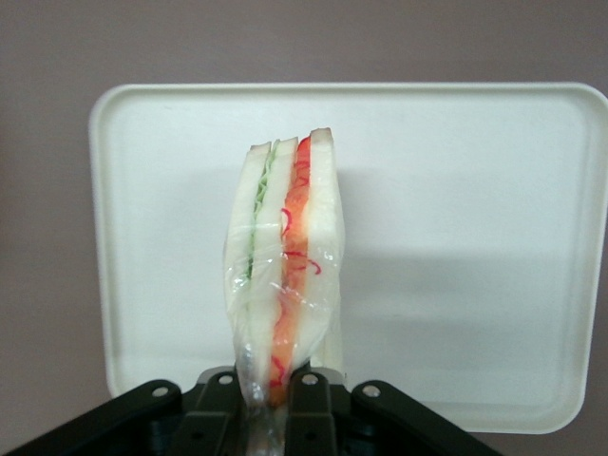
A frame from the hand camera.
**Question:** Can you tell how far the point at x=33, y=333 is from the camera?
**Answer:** Around 31cm

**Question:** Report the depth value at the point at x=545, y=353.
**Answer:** Around 29cm

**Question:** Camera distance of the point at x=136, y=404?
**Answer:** Around 10cm

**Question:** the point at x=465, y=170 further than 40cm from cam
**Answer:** No

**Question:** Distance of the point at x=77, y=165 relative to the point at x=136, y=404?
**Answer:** Around 25cm

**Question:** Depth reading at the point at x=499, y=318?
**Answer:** Around 29cm

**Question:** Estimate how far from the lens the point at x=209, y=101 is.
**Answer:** Around 28cm

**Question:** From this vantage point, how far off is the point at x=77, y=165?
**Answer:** Around 29cm

